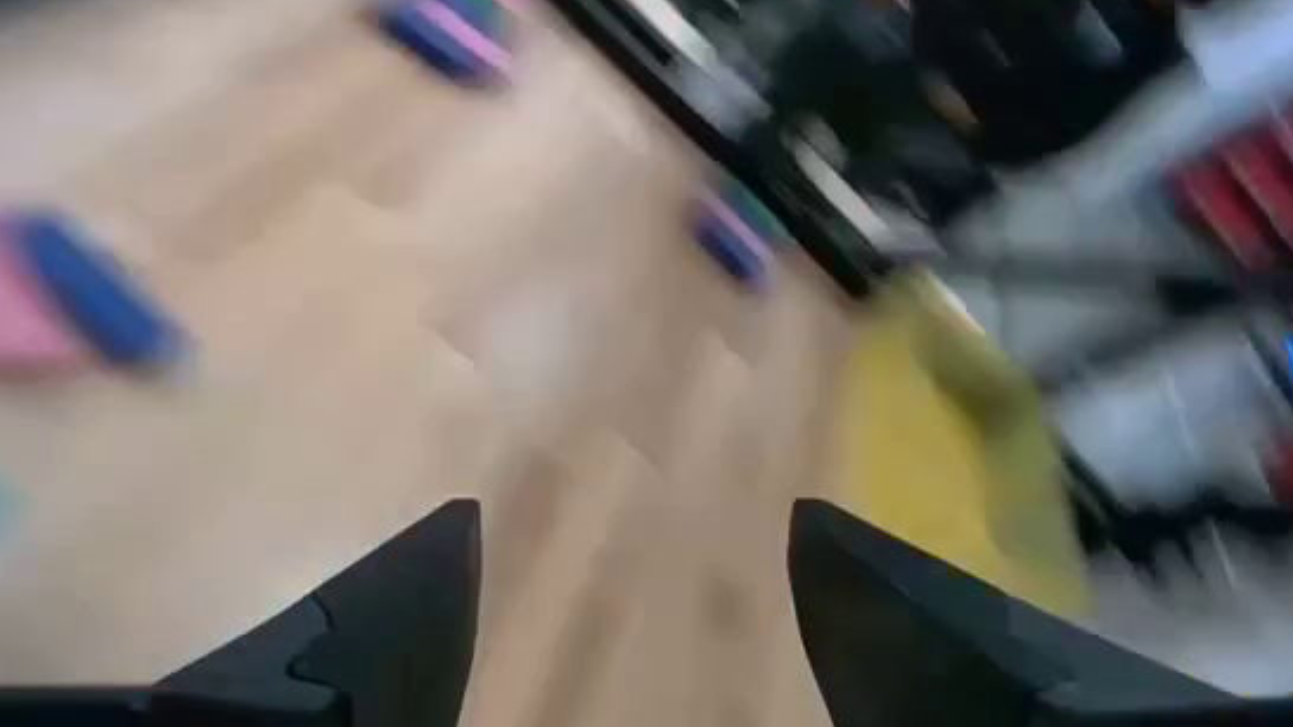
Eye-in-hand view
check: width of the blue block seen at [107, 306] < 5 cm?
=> yes
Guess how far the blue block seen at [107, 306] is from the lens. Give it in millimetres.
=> 301
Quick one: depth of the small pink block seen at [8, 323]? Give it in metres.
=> 0.276
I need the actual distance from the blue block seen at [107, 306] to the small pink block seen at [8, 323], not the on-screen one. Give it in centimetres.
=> 3.4
